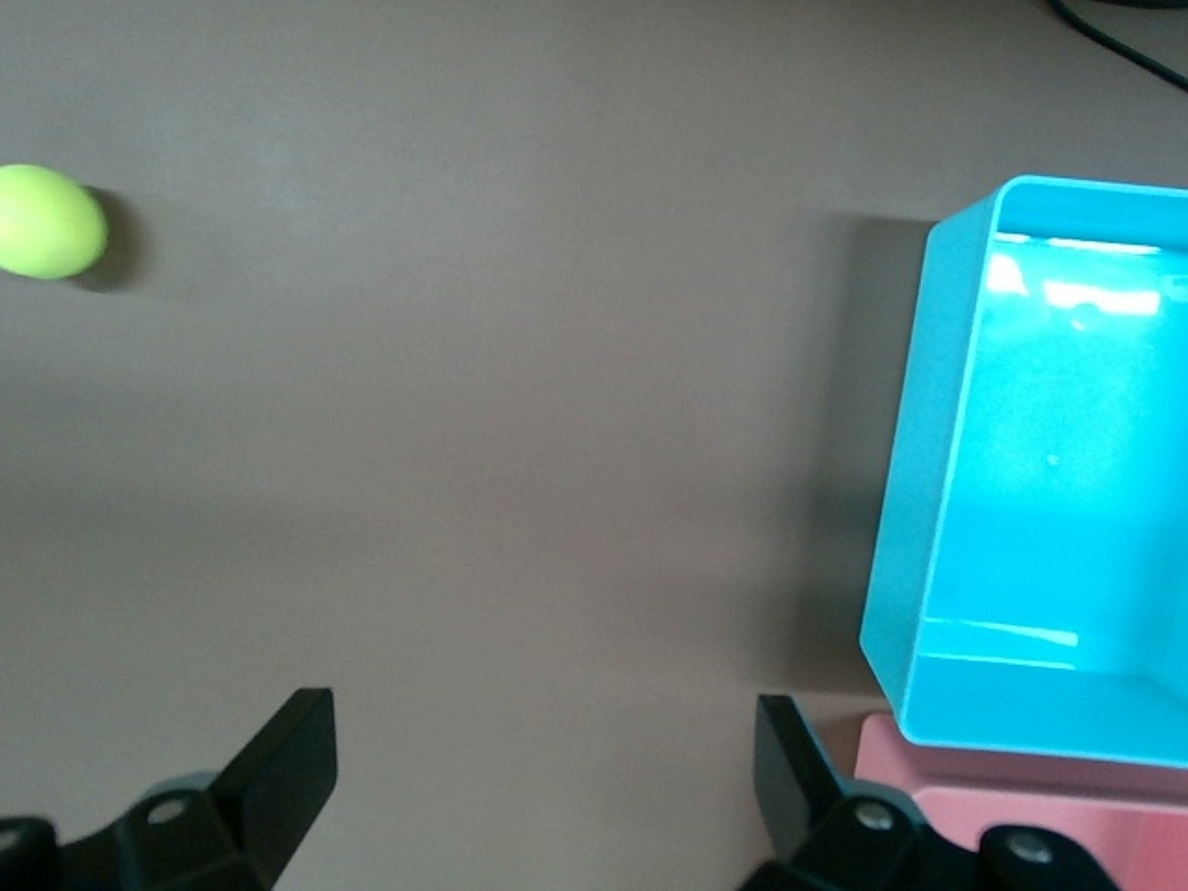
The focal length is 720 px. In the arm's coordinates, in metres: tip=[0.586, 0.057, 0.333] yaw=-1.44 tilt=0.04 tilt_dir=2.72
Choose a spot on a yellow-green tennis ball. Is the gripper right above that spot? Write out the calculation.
Yellow-green tennis ball: pixel (51, 221)
Going straight down, the gripper lands at: (588, 462)
Gap right in the image ≈ -0.309 m
Gap up in the image ≈ 0.156 m
Image right, in the arm's axes = (cos(yaw), sin(yaw)) = (cos(-1.44), sin(-1.44)) = (0.130, -0.991)
Image up, in the arm's axes = (-sin(yaw), cos(yaw)) = (0.991, 0.130)
Move = gap right × image right + gap up × image up = -0.309 × (0.130, -0.991) + 0.156 × (0.991, 0.130) = (0.114, 0.326) m
Goal = tip + move = (0.586, 0.057) + (0.114, 0.326) = (0.700, 0.383) m
Length of the move = √(0.114² + 0.326²) = 0.345 m
Lined up (within 0.02 m)? 0.345 ≥ 0.02, so no
